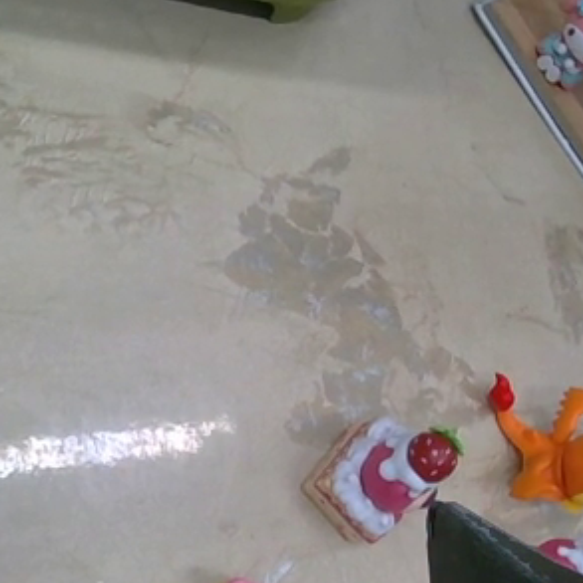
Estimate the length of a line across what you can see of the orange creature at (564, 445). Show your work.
Physical size ≈ 6.6 cm
Endpoints: (554, 502), (575, 386)
Size in pixels = √((575 − 554)² + (502 − 386)²) = 118 px
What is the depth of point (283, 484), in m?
0.364
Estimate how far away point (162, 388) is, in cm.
34.8
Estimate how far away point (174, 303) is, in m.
0.362
